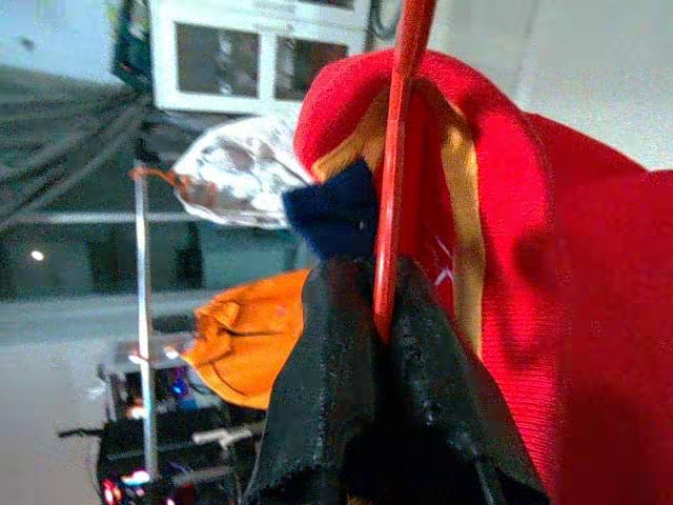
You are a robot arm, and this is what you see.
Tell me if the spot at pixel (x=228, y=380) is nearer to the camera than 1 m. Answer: yes
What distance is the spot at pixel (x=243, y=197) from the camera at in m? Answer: 0.956 m
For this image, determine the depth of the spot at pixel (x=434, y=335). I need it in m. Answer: 0.067 m
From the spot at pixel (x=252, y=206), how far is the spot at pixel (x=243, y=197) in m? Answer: 0.033 m
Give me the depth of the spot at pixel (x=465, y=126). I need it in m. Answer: 0.116 m
